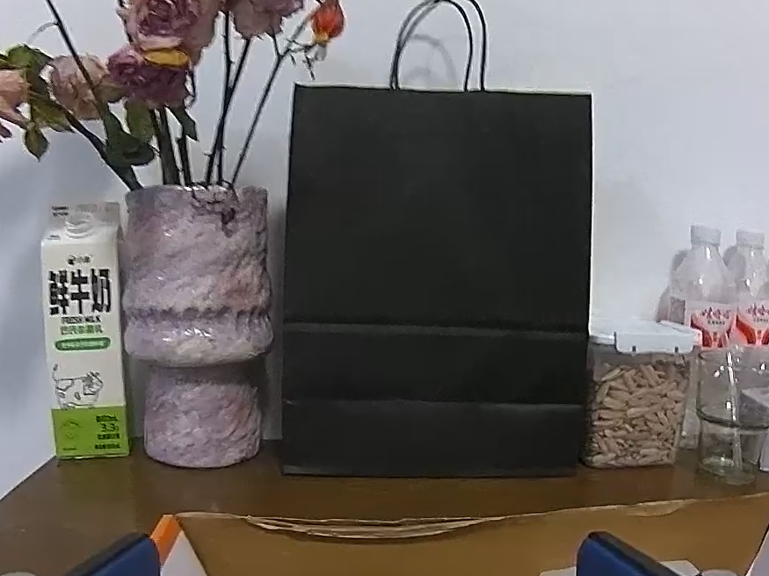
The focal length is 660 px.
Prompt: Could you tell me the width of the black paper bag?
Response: 25.1 cm

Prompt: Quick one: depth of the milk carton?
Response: 56.6 cm

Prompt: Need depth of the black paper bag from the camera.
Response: 53.4 cm

